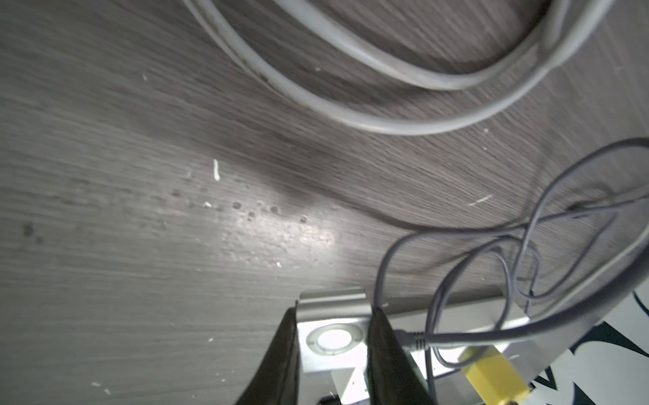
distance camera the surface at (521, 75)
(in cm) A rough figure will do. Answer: 13
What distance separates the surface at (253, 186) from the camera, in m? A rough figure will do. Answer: 0.11
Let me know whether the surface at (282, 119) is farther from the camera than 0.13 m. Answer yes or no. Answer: no
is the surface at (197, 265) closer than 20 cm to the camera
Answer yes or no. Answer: yes
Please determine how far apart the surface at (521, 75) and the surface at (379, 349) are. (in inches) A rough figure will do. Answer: 6
